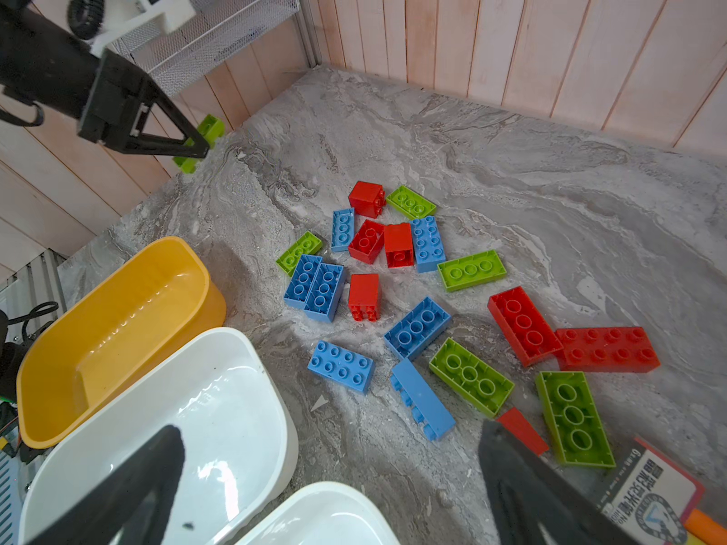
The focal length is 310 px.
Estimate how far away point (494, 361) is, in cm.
29.4
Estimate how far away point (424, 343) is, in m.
0.303
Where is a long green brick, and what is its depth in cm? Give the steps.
Position in the image: (468, 271)
Opposite edges: (441, 278), (501, 263)
Size in pixels = √((501 - 441)² + (278 - 263)²) = 62 px
True size ≈ 6.6 cm
Distance from the camera = focal length · true size / size in pixels = 310 · 6.6 / 62 = 33.0 cm
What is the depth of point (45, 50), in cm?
22.0
